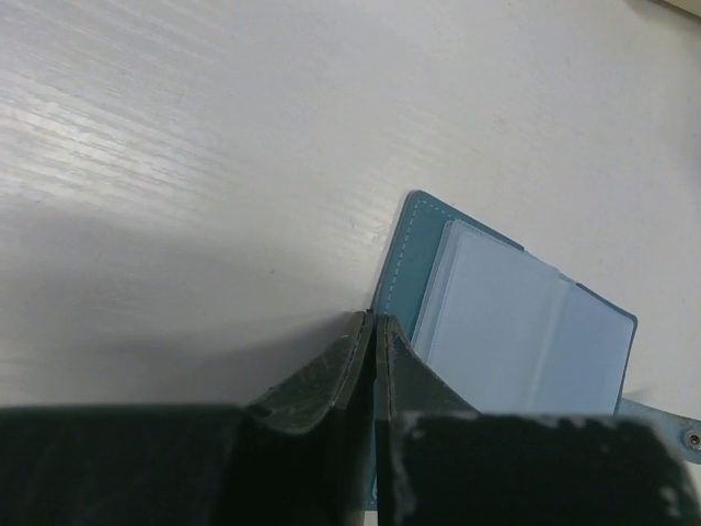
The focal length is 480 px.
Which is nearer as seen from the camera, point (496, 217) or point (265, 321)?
point (265, 321)

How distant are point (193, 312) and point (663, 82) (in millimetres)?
262

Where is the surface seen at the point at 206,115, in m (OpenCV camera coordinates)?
(-0.037, -0.038, 0.126)

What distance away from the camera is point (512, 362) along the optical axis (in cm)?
18.4

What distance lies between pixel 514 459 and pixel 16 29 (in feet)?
0.415

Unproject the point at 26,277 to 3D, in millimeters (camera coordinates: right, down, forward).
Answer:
(-70, 3, 109)

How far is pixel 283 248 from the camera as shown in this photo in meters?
0.139

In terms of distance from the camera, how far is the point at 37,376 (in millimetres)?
111

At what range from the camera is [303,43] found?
0.138m

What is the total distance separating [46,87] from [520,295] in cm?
16.3

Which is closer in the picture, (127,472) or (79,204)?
(127,472)

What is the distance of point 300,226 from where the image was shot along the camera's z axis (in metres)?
0.141

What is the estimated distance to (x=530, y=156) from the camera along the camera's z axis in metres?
0.190

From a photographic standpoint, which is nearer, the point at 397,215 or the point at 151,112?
the point at 151,112

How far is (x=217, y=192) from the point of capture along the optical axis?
0.422 feet

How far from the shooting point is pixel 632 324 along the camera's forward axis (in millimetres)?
236

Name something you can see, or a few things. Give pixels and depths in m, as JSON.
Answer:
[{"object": "card holder", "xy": [516, 318], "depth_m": 0.184}]

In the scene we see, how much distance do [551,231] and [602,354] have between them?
0.233ft
